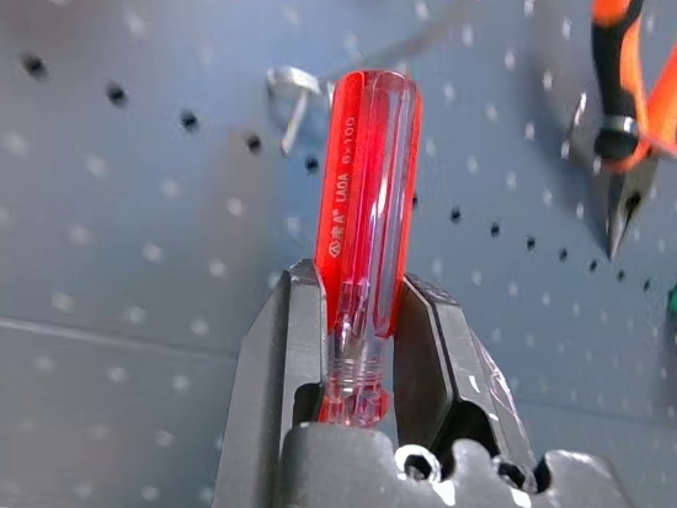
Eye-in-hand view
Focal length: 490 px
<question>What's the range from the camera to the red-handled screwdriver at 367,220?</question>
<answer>172 millimeters</answer>
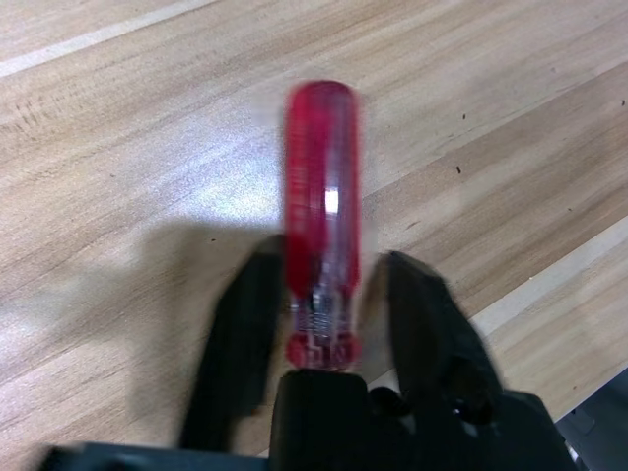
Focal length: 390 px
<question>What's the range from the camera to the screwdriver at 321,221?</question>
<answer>109 millimeters</answer>
